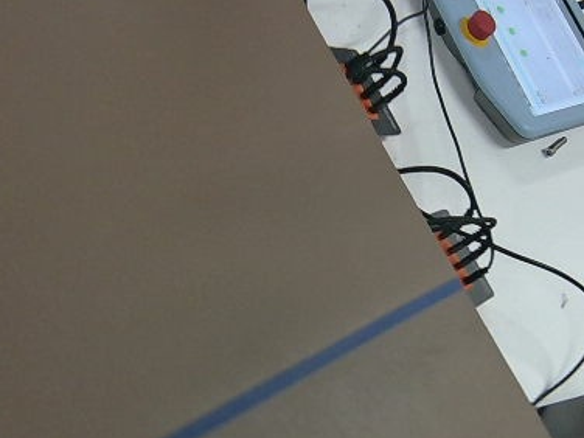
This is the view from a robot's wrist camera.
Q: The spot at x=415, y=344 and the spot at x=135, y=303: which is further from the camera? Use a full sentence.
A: Measured from the camera, the farther of the spot at x=415, y=344 and the spot at x=135, y=303 is the spot at x=415, y=344.
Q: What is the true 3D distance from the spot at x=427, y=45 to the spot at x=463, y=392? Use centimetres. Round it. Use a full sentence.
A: The estimated distance from the spot at x=463, y=392 to the spot at x=427, y=45 is 41 centimeters.
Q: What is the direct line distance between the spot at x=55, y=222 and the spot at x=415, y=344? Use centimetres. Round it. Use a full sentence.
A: The distance of the spot at x=55, y=222 from the spot at x=415, y=344 is about 24 centimeters.
